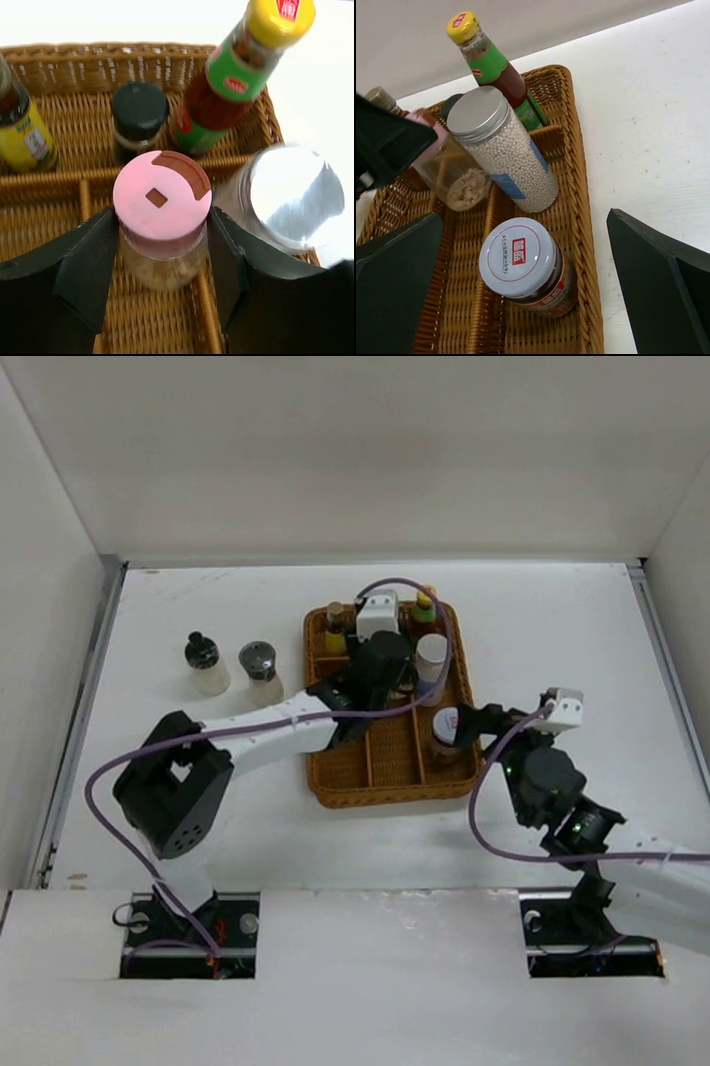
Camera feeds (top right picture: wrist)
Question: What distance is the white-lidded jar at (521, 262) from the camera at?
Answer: about 21.5cm

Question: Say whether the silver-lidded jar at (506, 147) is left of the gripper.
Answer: yes

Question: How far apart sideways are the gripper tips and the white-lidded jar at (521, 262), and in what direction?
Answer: left by 0.4cm

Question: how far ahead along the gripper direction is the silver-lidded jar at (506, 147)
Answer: about 11.1cm

